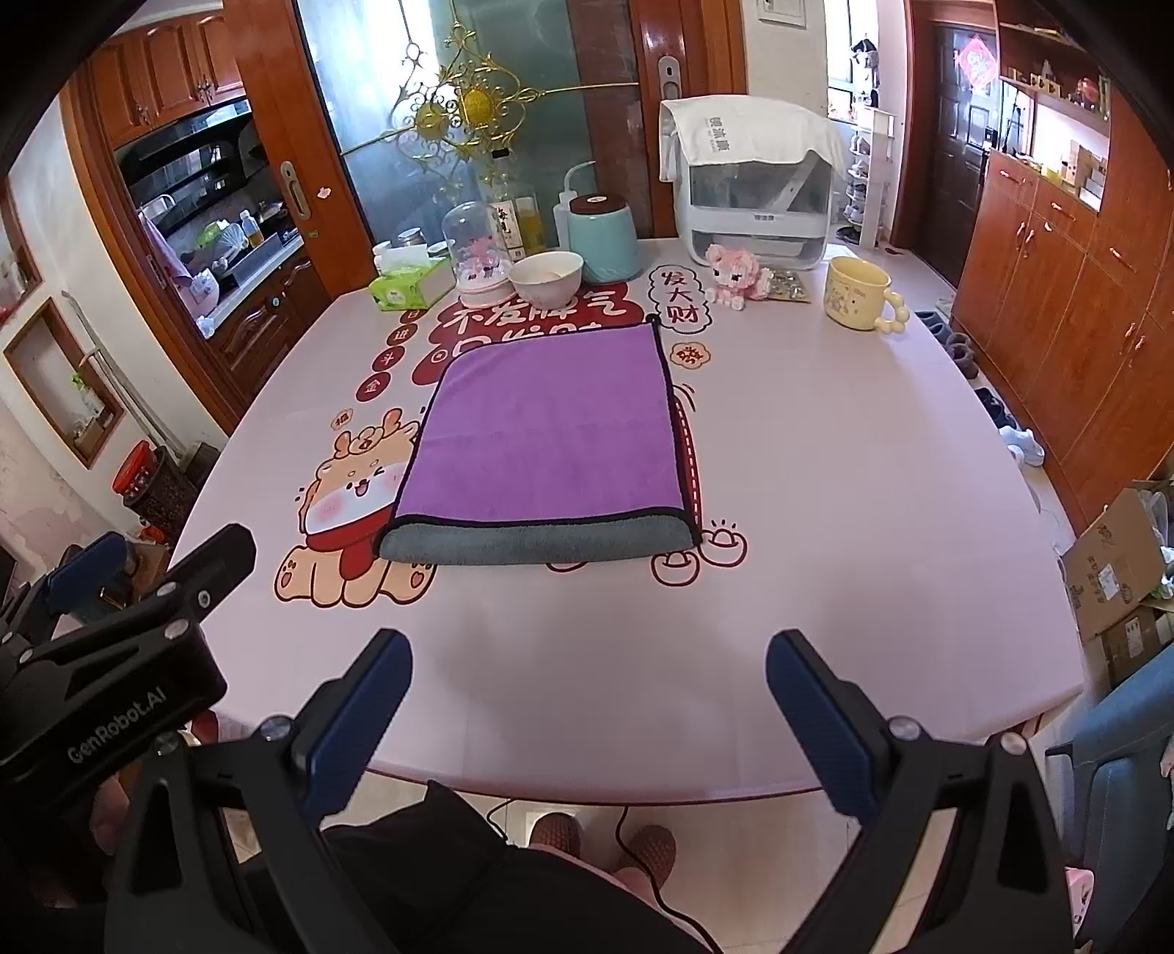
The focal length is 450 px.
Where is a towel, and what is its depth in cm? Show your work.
Pixel: (547, 441)
Opposite edges: (405, 474), (679, 435)
Apparent size = √((679 - 405)² + (474 - 435)²) = 277 px
Physical size ≈ 29.7 cm
Distance from the camera = focal length · physical size / apparent size = 450 · 29.7 / 277 = 48.2 cm
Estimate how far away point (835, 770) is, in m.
0.072
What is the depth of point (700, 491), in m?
0.408
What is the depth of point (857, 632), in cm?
30.7
